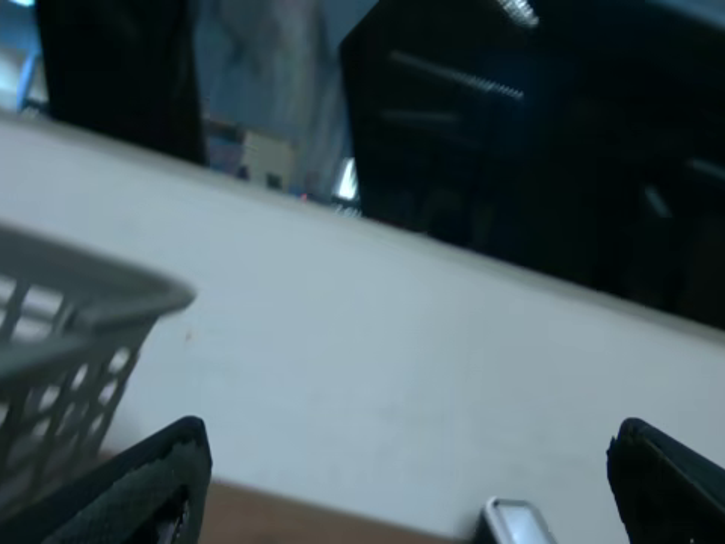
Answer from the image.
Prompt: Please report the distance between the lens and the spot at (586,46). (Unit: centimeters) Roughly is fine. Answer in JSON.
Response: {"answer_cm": 65}

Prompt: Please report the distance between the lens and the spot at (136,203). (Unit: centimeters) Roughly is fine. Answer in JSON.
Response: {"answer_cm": 61}

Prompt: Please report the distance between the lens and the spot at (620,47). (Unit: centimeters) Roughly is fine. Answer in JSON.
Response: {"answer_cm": 65}

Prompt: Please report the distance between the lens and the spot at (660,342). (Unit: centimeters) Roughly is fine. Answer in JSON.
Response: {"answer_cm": 65}

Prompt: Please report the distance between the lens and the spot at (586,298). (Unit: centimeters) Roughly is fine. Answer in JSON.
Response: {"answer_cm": 64}

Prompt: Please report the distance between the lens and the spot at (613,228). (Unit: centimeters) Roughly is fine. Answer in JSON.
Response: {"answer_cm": 67}

